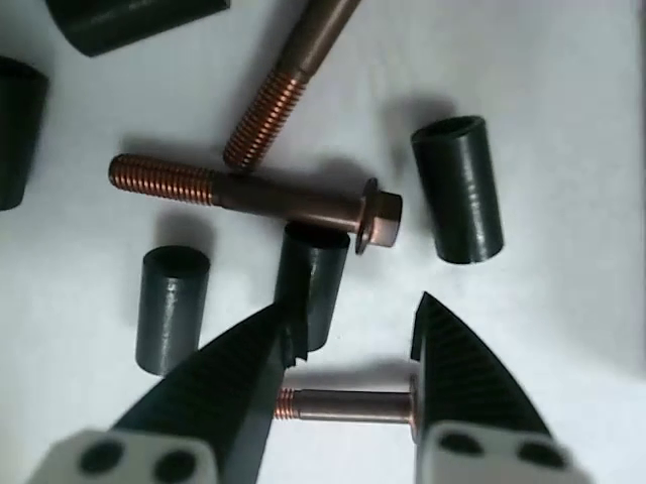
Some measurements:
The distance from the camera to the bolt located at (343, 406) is 135 millimetres.
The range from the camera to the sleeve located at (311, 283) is 112 millimetres.
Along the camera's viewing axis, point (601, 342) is 135 millimetres out.
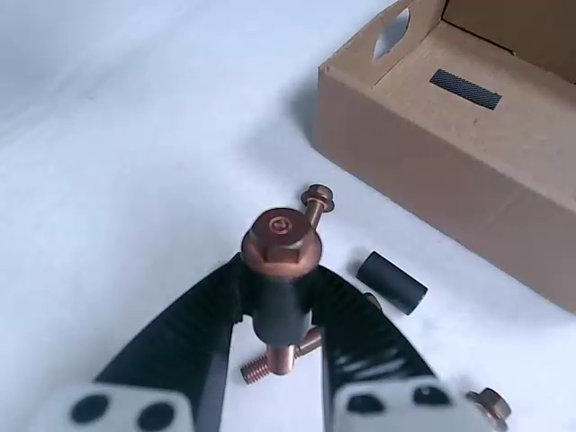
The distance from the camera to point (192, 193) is 248 millimetres.
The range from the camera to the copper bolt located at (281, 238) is 108 millimetres.
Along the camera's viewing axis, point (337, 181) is 257 millimetres out.
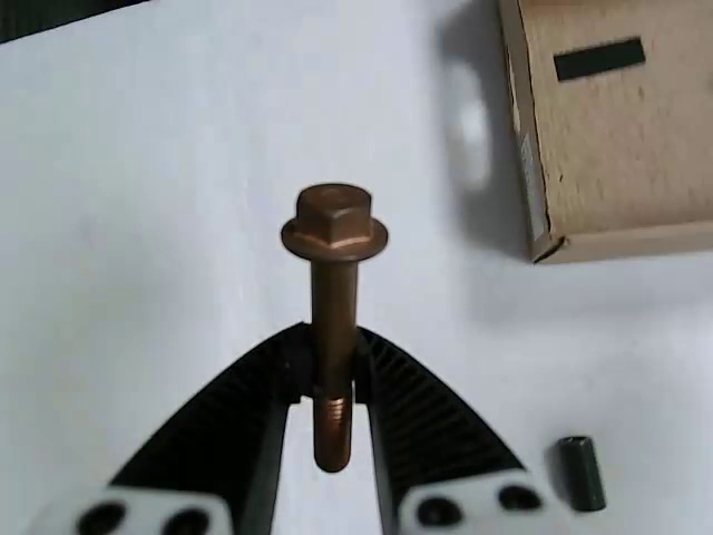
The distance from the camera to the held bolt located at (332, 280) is 108 millimetres.
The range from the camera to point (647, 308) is 275 millimetres.
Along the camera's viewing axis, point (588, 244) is 235 millimetres out.
